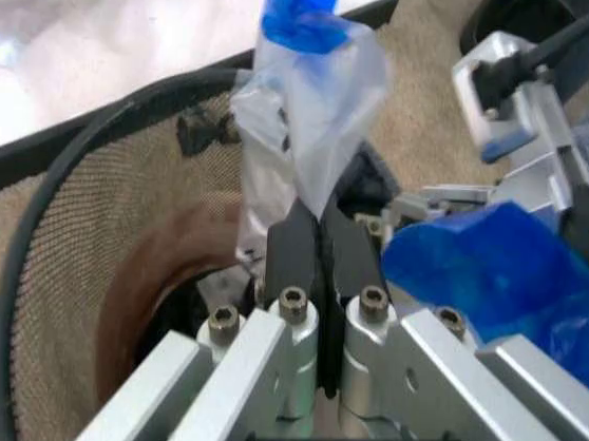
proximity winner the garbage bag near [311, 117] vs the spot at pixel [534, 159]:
the garbage bag near [311, 117]
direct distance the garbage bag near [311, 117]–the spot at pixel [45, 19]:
29.0 cm
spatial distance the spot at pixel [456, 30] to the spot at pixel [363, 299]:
85.1 cm
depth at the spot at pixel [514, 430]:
5.8 cm
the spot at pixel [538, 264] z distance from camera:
12.8 cm
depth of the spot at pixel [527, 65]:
15.2 cm
